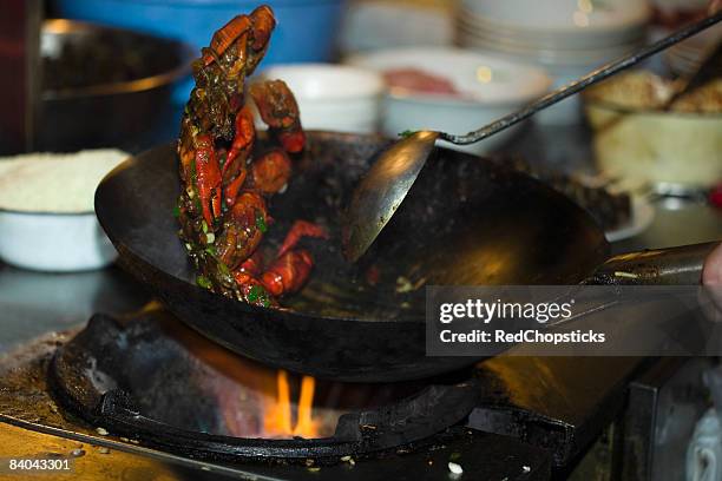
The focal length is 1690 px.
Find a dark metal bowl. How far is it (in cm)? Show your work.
Pixel: (110, 97)
Edge pixels: (38, 124), (191, 50)
Apparent size = √((191 − 38)² + (124 − 50)²) = 170 px
Physical size ≈ 15.7 cm
Distance from the camera = focal length × physical size / apparent size = 1690 × 15.7 / 170 = 156.1 cm
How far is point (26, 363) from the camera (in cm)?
125.3
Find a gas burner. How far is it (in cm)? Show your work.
Pixel: (237, 399)
Edge pixels: (50, 370), (457, 423)
Apparent size = √((457 − 50)² + (423 − 370)²) = 410 px
Physical size ≈ 30.9 cm
Distance from the camera = focal length × physical size / apparent size = 1690 × 30.9 / 410 = 127.4 cm
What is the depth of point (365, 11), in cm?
226.5
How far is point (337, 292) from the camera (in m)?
1.303
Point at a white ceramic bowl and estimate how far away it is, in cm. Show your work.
Pixel: (468, 79)
Edge pixels: (348, 60), (542, 93)
Apparent size = √((542 − 348)² + (93 − 60)²) = 197 px
Physical size ≈ 21.3 cm
Distance from the camera = focal length × physical size / apparent size = 1690 × 21.3 / 197 = 182.7 cm
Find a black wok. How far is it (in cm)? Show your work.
Pixel: (402, 259)
Edge pixels: (124, 259), (704, 250)
Apparent size = √((704 − 124)² + (259 − 250)²) = 580 px
Physical size ≈ 43.3 cm
Distance from the camera = focal length × physical size / apparent size = 1690 × 43.3 / 580 = 126.2 cm
